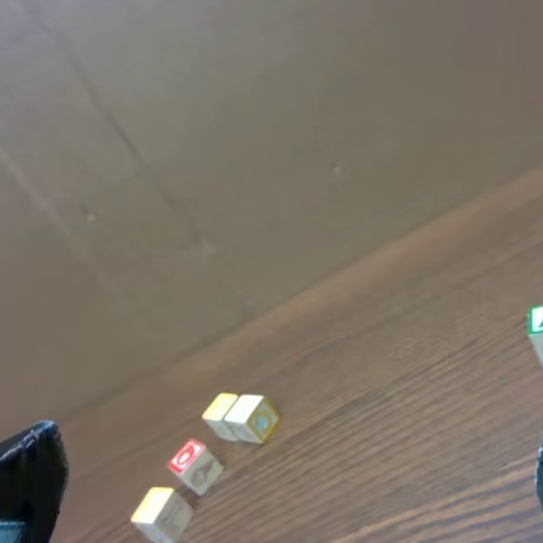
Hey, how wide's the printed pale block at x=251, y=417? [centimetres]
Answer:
4.0 cm
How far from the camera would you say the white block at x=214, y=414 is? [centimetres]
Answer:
45.5 cm
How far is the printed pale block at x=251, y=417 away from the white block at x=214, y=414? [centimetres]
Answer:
4.9 cm
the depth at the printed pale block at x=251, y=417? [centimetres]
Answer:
42.4 cm
